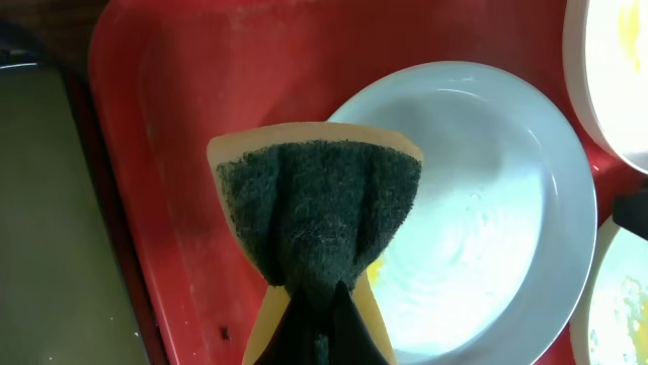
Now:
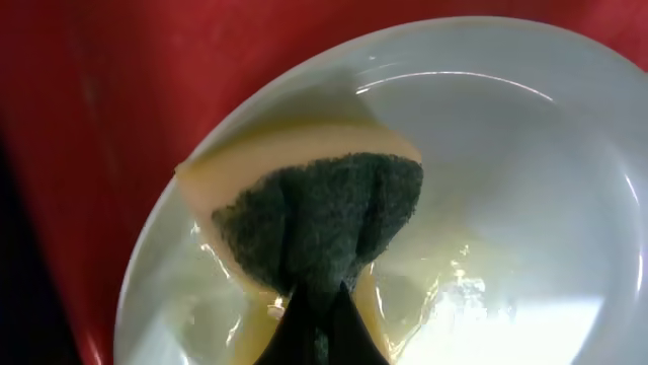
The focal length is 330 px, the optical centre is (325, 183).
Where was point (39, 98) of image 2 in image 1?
[129, 137]
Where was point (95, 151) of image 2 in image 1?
[157, 165]
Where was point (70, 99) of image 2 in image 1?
[144, 137]
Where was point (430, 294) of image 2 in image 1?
hidden
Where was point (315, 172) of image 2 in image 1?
moved
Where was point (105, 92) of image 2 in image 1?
[164, 132]
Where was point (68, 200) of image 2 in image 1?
[141, 194]
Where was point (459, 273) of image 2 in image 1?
hidden
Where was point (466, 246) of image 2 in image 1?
hidden
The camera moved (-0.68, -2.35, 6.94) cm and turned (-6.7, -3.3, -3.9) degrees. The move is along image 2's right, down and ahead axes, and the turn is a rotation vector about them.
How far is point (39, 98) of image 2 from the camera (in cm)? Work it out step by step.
In image 1: (129, 137)
Lens distortion: small
Corrected for the turn = (129, 137) rotated by (6.7, 3.3, 3.9) degrees = (154, 86)
Parallax in x = 154 − 39 = 115 px
Pixels from centre = 154 − 325 = -171 px
Depth = (focal length × move right − pixels from centre × move ahead) ÷ parallax = (330 × (-0.68) − (-171) × 6.94) ÷ 115 = (-224.4 − (-1186.74)) ÷ 115 = 962.34 ÷ 115 = 8.4 cm
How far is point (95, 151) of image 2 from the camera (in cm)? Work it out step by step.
In image 1: (157, 165)
Lens distortion: small
Corrected for the turn = (157, 165) rotated by (6.7, 3.3, 3.9) degrees = (181, 116)
Parallax in x = 181 − 95 = 86 px
Pixels from centre = 181 − 325 = -144 px
Depth = (focal length × move right − pixels from centre × move ahead) ÷ parallax = (330 × (-0.68) − (-144) × 6.94) ÷ 86 = (-224.4 − (-999.36)) ÷ 86 = 774.96 ÷ 86 = 9.0 cm
